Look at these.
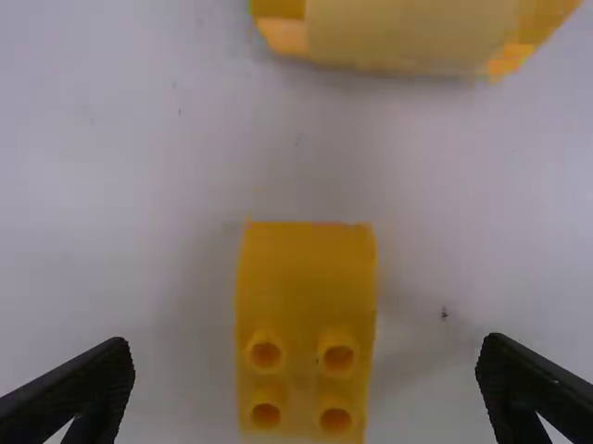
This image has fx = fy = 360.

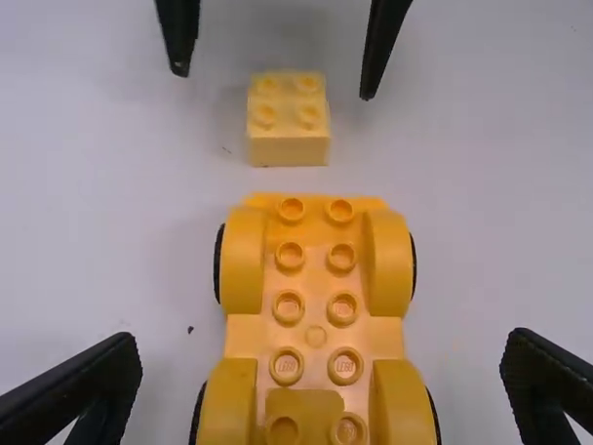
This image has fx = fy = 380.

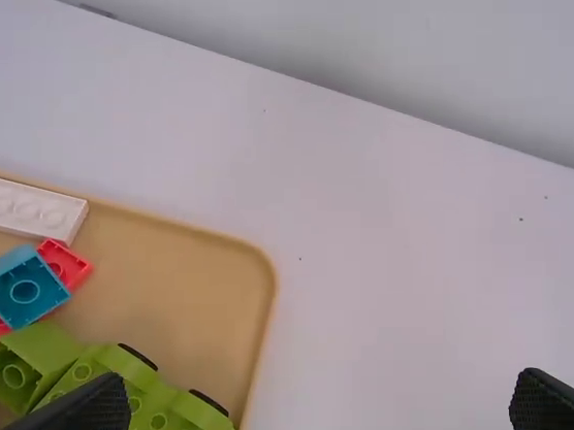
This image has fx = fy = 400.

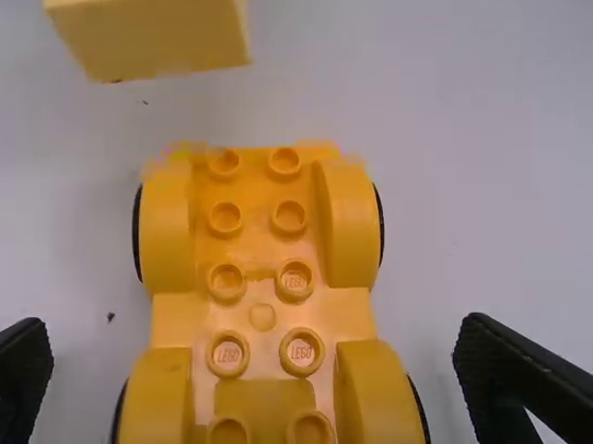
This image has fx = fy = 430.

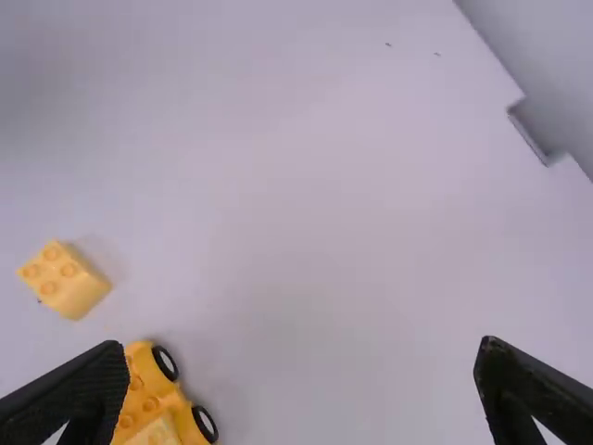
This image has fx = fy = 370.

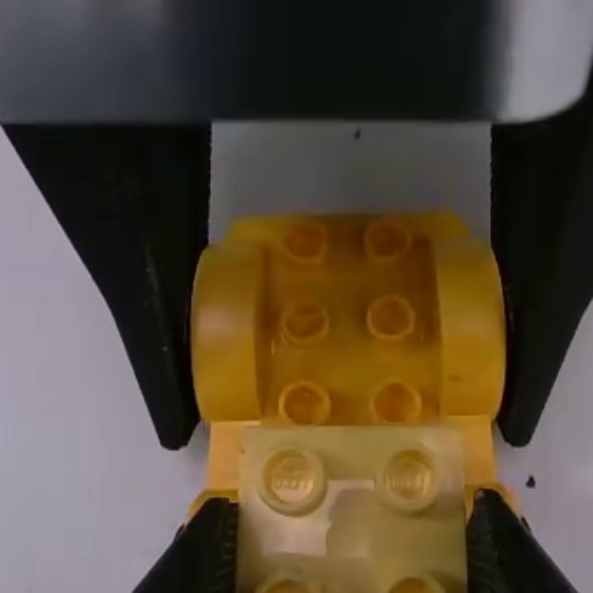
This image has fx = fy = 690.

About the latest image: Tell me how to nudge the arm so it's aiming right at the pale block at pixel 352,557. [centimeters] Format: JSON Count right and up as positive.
{"right_cm": 0.0, "up_cm": -0.2}

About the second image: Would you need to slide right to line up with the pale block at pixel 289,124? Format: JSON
{"value": false}

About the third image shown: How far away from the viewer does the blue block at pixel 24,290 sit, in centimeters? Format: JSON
{"value_cm": 21.4}

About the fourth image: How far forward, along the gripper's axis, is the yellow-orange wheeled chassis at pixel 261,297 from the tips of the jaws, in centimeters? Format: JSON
{"value_cm": 0.7}

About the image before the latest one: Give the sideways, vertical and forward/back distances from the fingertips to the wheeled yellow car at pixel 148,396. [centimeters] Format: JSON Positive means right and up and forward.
{"right_cm": -9.3, "up_cm": -12.0, "forward_cm": 8.5}

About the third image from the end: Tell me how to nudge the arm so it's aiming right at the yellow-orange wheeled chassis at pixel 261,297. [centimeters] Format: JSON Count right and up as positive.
{"right_cm": 0.2, "up_cm": 0.7}

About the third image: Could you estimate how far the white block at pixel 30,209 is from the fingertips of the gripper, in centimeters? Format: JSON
{"value_cm": 25.1}

